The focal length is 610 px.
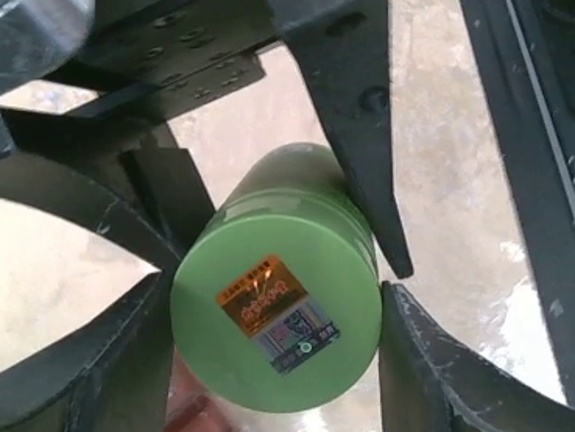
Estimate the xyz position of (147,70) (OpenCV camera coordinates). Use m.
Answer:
(-0.033, -0.035, 0.145)

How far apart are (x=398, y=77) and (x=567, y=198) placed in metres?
0.151

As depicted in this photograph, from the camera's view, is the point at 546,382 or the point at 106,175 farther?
the point at 546,382

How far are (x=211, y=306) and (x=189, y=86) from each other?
0.233 ft

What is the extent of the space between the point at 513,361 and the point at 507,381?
0.916 feet

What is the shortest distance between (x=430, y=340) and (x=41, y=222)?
0.413 meters

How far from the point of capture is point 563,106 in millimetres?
404

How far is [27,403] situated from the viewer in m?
0.079

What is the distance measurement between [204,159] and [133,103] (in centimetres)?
28.0

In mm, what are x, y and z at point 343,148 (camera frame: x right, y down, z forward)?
(14, -17, 155)

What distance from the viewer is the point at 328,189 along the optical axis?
0.538 ft

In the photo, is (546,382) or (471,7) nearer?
(546,382)

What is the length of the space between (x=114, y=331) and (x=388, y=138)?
0.280ft

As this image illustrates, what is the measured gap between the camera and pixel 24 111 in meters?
0.133

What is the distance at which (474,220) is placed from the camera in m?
0.385

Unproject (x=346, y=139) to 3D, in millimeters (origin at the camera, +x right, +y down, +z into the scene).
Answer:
(15, -19, 153)

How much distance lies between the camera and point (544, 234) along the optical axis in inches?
14.67

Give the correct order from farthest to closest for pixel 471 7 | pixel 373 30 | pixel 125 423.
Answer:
pixel 471 7 → pixel 373 30 → pixel 125 423

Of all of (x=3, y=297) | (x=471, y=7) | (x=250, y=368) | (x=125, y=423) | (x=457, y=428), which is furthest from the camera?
(x=471, y=7)

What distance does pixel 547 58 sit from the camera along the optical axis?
424 millimetres

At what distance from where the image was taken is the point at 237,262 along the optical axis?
0.138m

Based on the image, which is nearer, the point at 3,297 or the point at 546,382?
the point at 546,382

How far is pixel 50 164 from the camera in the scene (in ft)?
0.442
